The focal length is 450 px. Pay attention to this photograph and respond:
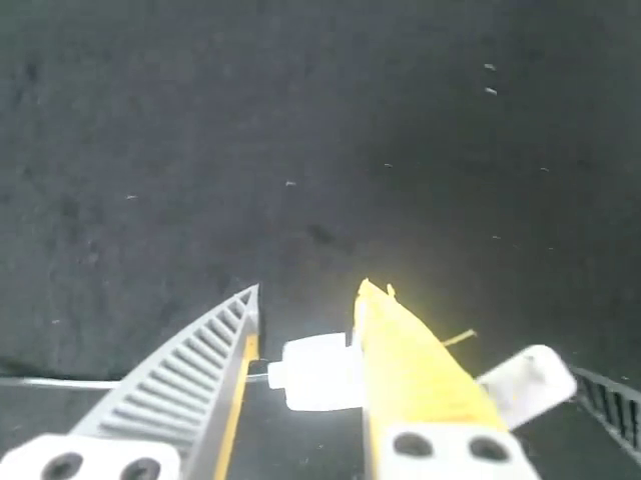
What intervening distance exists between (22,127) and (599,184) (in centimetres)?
25.3

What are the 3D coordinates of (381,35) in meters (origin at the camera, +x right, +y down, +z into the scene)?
(0.030, -0.083, 0.192)

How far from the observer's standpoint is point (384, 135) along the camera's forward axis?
0.653ft

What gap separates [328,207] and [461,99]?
74 millimetres

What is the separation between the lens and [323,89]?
7.65 inches

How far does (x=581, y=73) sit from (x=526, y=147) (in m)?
0.039

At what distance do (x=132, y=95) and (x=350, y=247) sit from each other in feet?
0.372

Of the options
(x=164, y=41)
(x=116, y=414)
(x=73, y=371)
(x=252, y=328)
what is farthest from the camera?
(x=73, y=371)

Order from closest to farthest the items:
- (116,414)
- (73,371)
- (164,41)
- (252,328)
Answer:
(116,414), (252,328), (164,41), (73,371)

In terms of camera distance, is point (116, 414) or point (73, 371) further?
point (73, 371)

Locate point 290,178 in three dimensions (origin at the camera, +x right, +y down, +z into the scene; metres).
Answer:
(-0.008, -0.024, 0.200)

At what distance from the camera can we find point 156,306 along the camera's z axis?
20.7cm

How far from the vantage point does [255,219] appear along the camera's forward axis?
0.202 m

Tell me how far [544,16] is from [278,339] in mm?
183

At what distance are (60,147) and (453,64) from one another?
17.0cm

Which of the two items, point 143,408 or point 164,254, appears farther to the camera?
point 164,254

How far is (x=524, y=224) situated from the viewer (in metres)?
0.210

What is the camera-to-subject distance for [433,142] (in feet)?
0.659

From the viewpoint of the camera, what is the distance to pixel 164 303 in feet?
0.680

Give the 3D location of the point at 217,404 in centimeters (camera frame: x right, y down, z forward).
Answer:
(-1.8, 3.3, 8.9)

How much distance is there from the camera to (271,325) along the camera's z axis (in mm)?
212

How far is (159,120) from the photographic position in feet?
0.632
